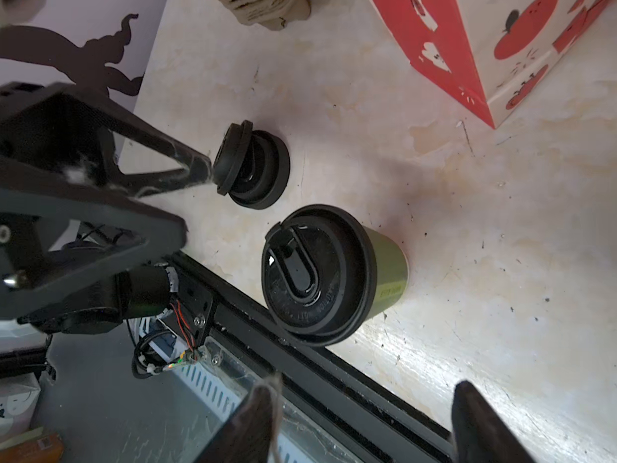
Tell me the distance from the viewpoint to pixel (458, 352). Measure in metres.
0.268
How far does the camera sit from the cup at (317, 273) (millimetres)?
212
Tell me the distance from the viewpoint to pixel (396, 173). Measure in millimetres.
315
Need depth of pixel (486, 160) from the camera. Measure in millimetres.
264
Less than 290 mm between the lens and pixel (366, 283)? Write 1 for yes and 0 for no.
1
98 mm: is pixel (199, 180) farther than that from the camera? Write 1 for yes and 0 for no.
1
